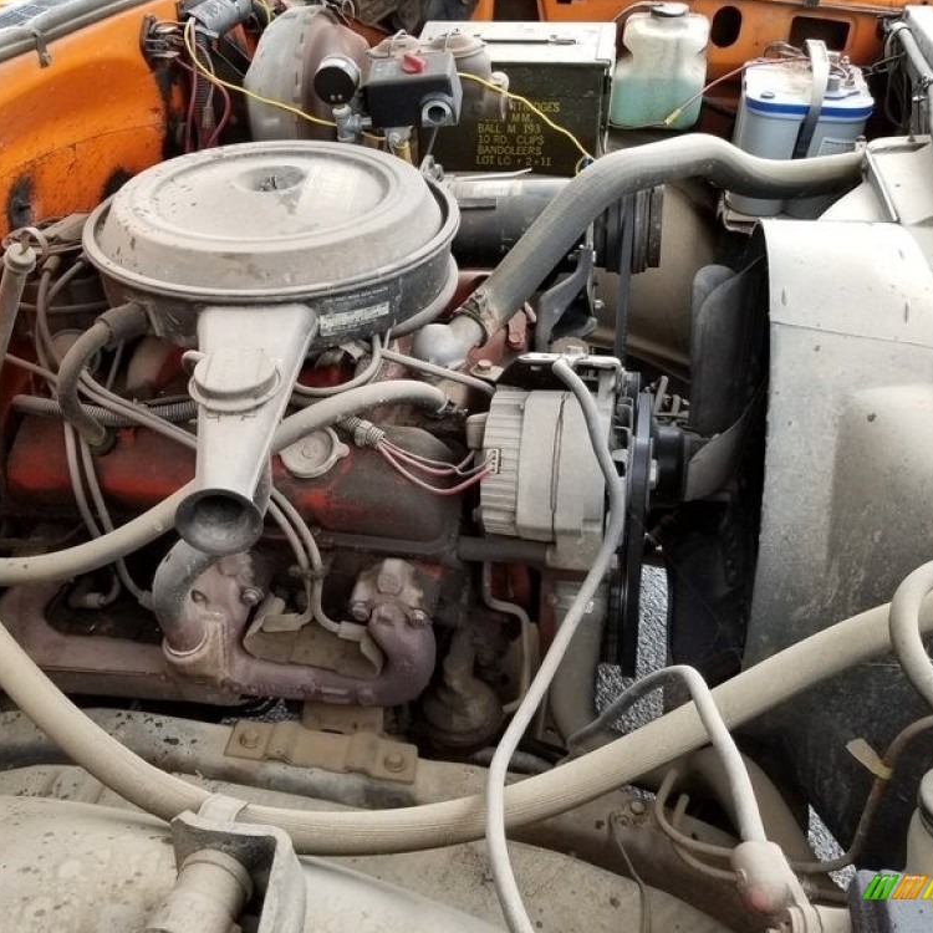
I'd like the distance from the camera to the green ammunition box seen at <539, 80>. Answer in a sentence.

The green ammunition box seen at <539, 80> lies at roughly 1.76 meters from the camera.

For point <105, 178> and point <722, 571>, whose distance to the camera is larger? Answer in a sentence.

Between point <105, 178> and point <722, 571>, the one lying at greater depth is point <105, 178>.

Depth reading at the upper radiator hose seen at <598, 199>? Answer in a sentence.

The upper radiator hose seen at <598, 199> lies at roughly 1.39 meters from the camera.

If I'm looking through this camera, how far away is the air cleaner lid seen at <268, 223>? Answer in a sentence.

Relative to the camera, the air cleaner lid seen at <268, 223> sits at a depth of 1.24 meters.

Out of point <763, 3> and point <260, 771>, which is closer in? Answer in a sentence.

Point <763, 3> and point <260, 771> differ in depth, and the closer of them is point <260, 771>.

